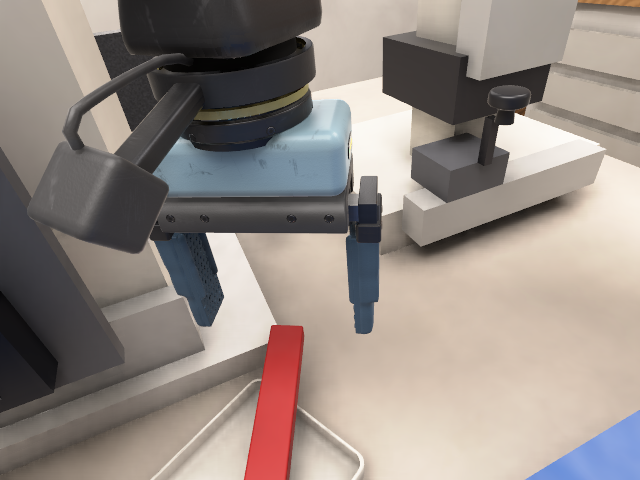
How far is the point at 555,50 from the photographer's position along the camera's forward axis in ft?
1.342

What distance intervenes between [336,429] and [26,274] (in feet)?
0.819

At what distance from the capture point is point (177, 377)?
34.4 centimetres

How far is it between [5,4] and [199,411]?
1.040 feet

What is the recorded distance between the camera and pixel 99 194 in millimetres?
99

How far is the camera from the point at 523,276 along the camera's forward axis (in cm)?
44.7

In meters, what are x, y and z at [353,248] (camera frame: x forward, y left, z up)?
(0.202, -0.017, -0.004)

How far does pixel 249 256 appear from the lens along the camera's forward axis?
1.708ft

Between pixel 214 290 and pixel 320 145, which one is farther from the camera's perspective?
pixel 214 290

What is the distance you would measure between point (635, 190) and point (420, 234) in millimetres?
364

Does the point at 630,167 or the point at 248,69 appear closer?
the point at 248,69

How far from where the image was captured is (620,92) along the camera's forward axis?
151.8 cm

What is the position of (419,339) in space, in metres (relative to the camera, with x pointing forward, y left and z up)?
(0.390, -0.099, -0.099)

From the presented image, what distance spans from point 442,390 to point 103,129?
13.39 inches

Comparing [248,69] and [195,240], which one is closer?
[248,69]

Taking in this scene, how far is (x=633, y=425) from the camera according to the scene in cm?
16.4

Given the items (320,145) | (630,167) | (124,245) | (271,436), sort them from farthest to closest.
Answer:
(630,167) → (271,436) → (320,145) → (124,245)

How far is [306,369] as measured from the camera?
1.227 feet

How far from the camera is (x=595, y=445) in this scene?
15.9cm

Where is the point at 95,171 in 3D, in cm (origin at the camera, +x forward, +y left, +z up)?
(10.0, 5.7, 1.8)

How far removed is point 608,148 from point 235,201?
1935 mm

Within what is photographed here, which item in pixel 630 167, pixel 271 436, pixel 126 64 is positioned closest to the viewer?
pixel 271 436

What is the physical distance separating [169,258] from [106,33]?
1.404 metres
